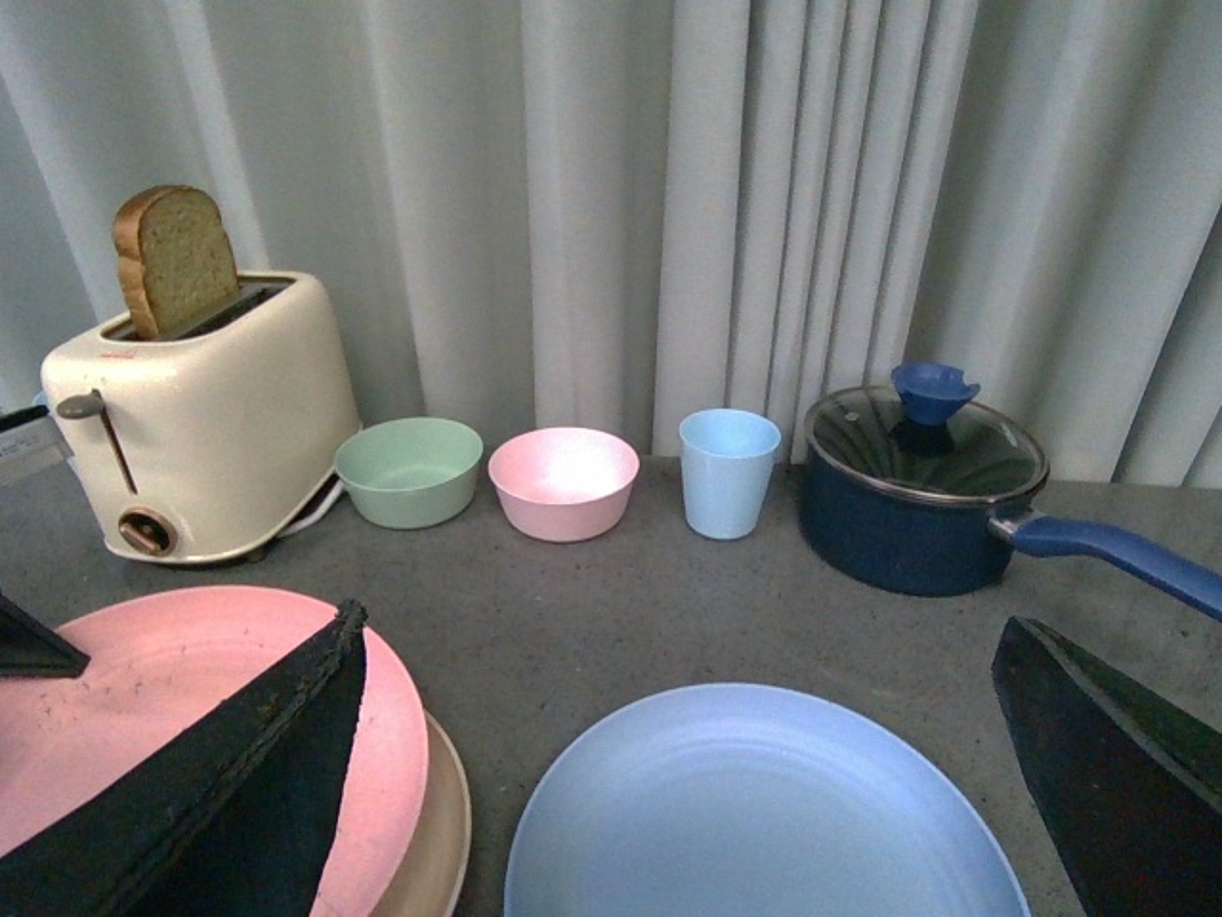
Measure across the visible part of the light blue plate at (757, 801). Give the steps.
Physical span ≈ 20.6 cm
Edges: (531, 800), (965, 800)
Span in the image = 965 − 531 = 434 px
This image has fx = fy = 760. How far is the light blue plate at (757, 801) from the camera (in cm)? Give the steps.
Depth = focal length × physical span / span in the image = 760 × 20.6 / 434 = 36.1 cm
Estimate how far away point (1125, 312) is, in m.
0.584
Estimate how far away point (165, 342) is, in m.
0.496
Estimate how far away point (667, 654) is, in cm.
47.8
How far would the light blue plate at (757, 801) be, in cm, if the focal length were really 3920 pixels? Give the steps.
Depth = focal length × physical span / span in the image = 3920 × 20.6 / 434 = 186.1 cm
